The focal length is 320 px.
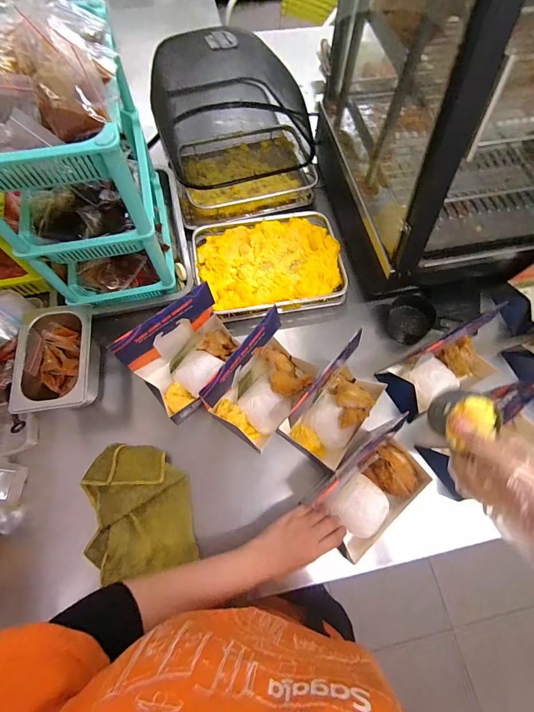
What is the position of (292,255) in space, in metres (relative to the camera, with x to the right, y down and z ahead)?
(0.056, -0.220, 0.699)

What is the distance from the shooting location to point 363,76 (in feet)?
2.887

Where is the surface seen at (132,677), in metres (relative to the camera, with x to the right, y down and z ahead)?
(-0.095, 0.226, 0.226)

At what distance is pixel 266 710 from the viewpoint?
0.223m

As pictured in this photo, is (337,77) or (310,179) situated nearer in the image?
(337,77)

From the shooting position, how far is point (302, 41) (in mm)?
906

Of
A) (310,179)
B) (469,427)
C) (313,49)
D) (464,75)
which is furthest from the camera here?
(313,49)

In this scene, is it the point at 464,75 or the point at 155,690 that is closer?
the point at 155,690

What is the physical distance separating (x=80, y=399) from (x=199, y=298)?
0.775ft

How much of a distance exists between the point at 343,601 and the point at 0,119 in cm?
153.7

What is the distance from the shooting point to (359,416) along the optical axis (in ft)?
1.721

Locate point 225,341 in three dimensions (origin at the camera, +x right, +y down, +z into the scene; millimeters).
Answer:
(-77, -27, 600)

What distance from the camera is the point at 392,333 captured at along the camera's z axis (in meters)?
0.649

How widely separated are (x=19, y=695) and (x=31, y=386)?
0.406 metres

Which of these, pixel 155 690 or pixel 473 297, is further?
pixel 473 297

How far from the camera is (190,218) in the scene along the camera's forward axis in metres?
0.749

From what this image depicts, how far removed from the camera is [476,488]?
0.294 meters

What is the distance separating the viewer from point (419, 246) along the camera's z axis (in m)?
0.519

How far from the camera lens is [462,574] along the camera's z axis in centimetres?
111.6

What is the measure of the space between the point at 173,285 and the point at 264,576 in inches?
19.49

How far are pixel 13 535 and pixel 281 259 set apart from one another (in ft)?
2.363

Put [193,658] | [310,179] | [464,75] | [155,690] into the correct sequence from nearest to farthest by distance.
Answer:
[155,690], [193,658], [464,75], [310,179]

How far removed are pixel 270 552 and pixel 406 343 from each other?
45.0cm
